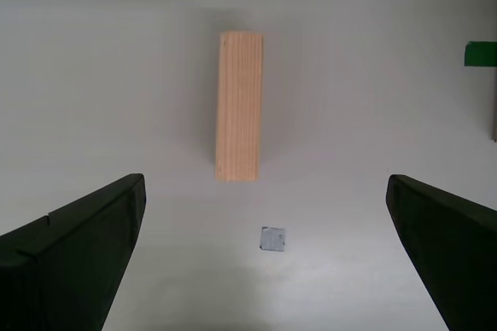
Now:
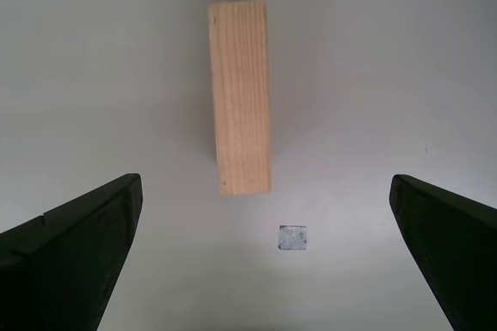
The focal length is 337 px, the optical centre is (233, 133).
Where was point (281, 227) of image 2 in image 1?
[263, 228]
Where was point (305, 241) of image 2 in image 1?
[283, 243]
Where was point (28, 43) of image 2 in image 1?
[71, 54]
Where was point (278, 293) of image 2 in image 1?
[257, 291]
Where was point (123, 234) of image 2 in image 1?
on the gripper
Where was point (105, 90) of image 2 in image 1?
[128, 96]
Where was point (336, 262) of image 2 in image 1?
[310, 265]
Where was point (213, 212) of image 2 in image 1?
[206, 210]
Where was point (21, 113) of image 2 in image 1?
[55, 109]
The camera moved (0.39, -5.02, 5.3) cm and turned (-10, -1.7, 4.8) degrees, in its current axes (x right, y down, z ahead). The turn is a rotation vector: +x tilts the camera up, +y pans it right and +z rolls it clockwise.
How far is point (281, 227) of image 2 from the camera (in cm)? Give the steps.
Match in image 1: (263, 228)
Lens distortion: small
With the camera's turn undone = (263, 228) rotated by (10, 1.7, -4.8) degrees = (277, 164)
Parallax in y = 164 - 227 = -63 px
Pixels from centre = 164 - 133 = 31 px
Depth = (focal length × move down - pixels from centre × move ahead) / parallax = (337 × (-5.02) - 31 × 5.3) / (-63) = (-1691.74 - 164.3) / (-63) = -1856.04 / (-63) = 29.5 cm
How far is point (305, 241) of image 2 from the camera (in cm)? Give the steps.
Match in image 1: (283, 243)
Lens distortion: small
With the camera's turn undone = (283, 243) rotated by (10, 1.7, -4.8) degrees = (297, 177)
Parallax in y = 177 - 241 = -64 px
Pixels from centre = 177 - 133 = 44 px
Depth = (focal length × move down - pixels from centre × move ahead) / parallax = (337 × (-5.02) - 44 × 5.3) / (-64) = (-1691.74 - 233.2) / (-64) = -1924.94 / (-64) = 30.1 cm
